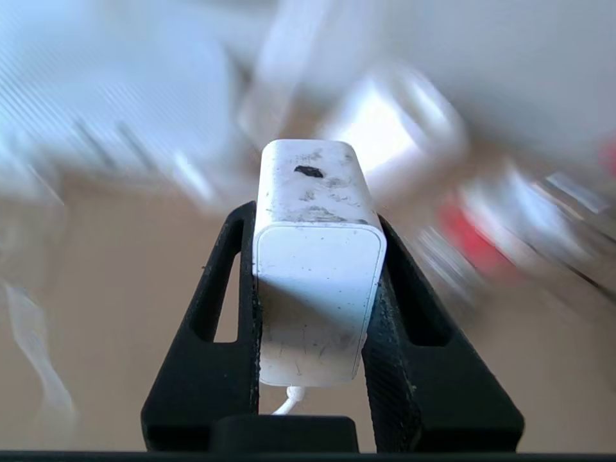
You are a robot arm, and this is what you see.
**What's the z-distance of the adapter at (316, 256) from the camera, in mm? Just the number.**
96

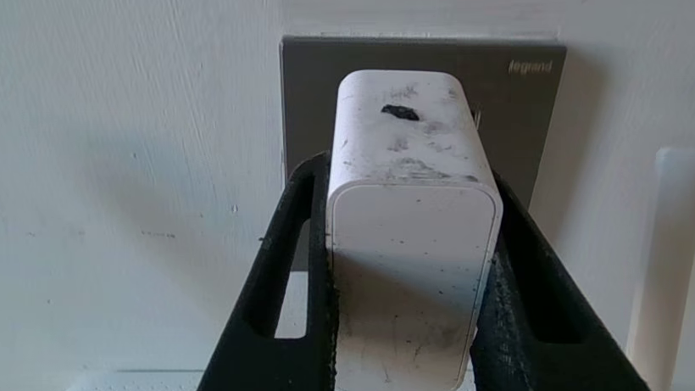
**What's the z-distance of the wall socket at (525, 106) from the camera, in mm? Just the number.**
180

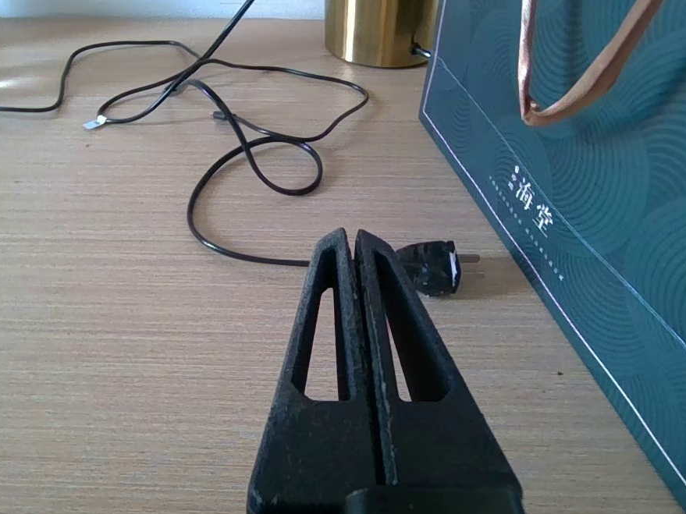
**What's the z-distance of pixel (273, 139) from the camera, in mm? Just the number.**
385

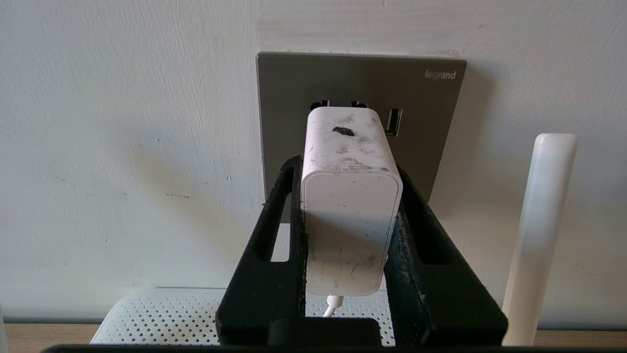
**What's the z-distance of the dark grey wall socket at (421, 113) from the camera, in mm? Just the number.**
145

